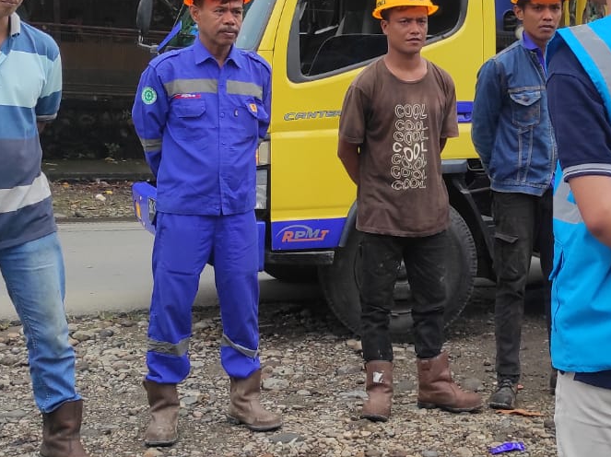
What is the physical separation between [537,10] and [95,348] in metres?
2.96

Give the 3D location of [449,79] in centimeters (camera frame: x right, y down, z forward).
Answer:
(66, -69, 488)

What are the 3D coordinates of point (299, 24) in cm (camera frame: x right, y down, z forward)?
(-3, -107, 556)

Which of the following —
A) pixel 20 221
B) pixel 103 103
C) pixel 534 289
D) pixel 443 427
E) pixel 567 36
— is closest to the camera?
pixel 567 36

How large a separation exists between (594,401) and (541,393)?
297 centimetres

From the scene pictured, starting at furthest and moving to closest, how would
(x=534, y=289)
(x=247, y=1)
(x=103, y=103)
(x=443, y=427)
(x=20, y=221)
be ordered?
(x=103, y=103), (x=534, y=289), (x=247, y=1), (x=443, y=427), (x=20, y=221)

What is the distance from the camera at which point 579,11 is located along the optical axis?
656 centimetres

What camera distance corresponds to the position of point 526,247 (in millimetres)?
4816

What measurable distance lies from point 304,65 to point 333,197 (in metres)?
0.70

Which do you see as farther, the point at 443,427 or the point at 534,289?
the point at 534,289

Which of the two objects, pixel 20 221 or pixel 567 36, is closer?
pixel 567 36

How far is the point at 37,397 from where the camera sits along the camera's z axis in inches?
162

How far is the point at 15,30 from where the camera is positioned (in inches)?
155

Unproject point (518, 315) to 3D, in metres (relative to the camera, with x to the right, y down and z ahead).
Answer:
(0.99, 0.40, 4.89)

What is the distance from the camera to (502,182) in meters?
4.78

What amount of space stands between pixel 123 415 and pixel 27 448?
491 millimetres

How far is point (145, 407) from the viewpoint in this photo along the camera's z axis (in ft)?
16.1

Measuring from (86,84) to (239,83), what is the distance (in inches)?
520

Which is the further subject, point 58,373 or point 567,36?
point 58,373

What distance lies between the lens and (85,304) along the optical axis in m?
7.07

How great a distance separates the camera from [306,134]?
5.53 meters

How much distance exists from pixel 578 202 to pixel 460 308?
151 inches

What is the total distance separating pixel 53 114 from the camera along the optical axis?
163 inches
